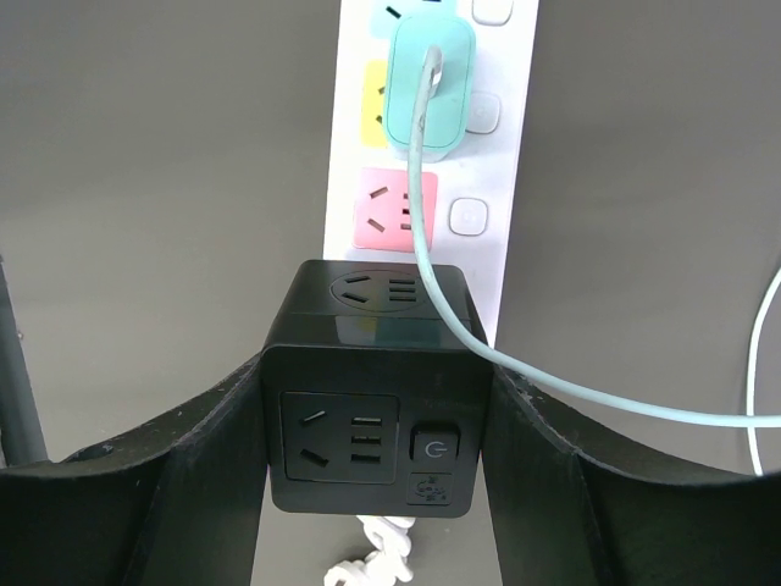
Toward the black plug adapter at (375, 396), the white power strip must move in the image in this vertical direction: down.
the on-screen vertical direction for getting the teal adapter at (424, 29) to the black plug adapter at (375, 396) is down
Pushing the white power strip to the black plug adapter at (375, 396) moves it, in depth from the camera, closer
